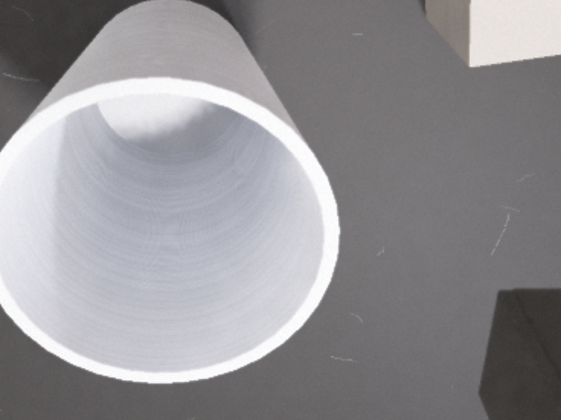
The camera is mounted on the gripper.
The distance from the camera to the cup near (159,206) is 23.8 centimeters.
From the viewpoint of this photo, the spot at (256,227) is 21.4 centimeters away.
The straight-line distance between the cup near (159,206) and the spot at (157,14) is 5.8 centimeters.
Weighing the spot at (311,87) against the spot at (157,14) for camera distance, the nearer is the spot at (157,14).
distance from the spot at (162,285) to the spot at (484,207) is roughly 13.3 centimeters
